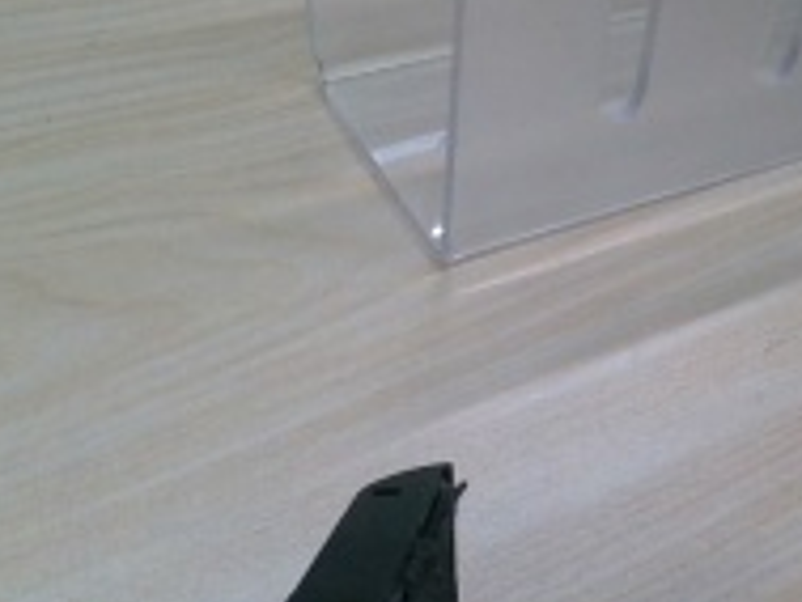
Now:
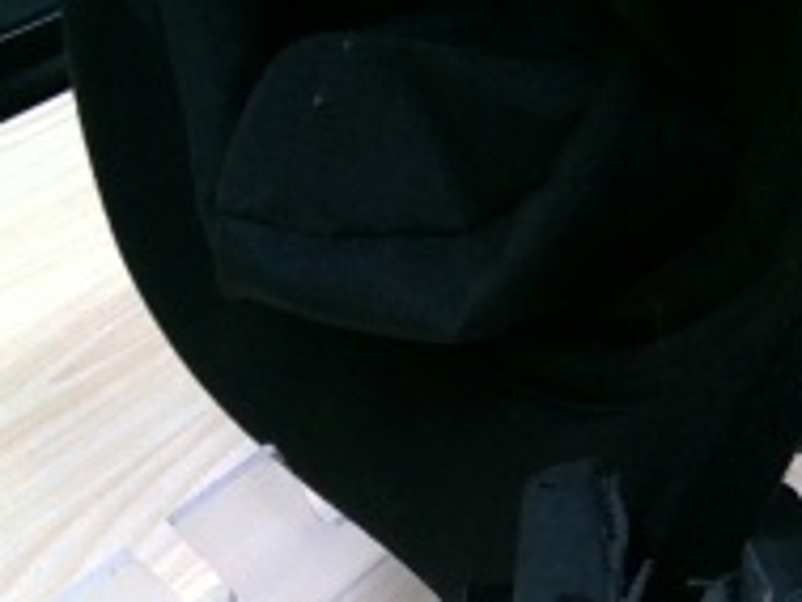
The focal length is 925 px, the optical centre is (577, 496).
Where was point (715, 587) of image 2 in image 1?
on the gripper
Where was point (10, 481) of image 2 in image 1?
out of view
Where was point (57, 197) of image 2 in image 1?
out of view
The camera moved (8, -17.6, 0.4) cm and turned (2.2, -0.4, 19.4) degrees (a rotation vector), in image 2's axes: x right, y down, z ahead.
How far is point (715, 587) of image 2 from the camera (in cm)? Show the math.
Match in image 1: it moves with the camera, so can't triangulate
Depth ≈ 9.3 cm
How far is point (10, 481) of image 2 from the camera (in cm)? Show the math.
Match in image 1: out of view, so can't triangulate
Depth ≈ 30.0 cm
